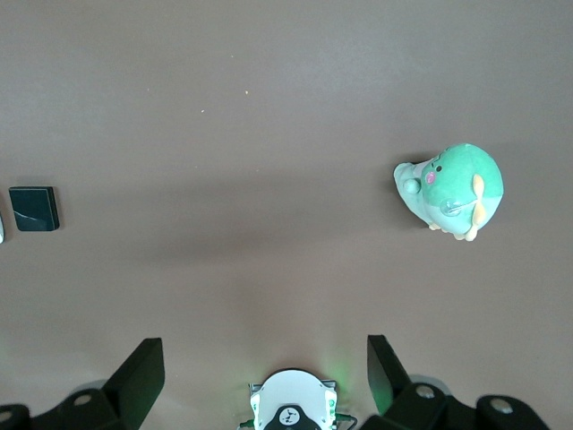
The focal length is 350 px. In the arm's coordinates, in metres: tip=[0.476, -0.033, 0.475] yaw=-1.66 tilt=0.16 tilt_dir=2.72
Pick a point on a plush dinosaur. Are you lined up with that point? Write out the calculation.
Plush dinosaur: at (450, 192)
Where the gripper would land: (293, 179)
Offset right in the image: about 0.211 m
Offset up in the image: about 0.010 m, after correcting for the viewing angle (in raw pixels, the point is below the landing spot)
Image right, in the arm's axes = (cos(yaw), sin(yaw)) = (cos(-1.66), sin(-1.66)) = (-0.089, -0.996)
Image up, in the arm's axes = (-sin(yaw), cos(yaw)) = (0.996, -0.089)
Move = offset right * image right + offset up * image up = 0.211 * (-0.089, -0.996) + 0.010 * (0.996, -0.089) = (-0.009, -0.211) m
Target = tip + move = (0.476, -0.033) + (-0.009, -0.211) = (0.467, -0.244) m
Length of the move = sqrt((-0.009)^2 + (-0.211)^2) = 0.211 m
Lined up (within 0.02 m)? 0.211 >= 0.02, so no
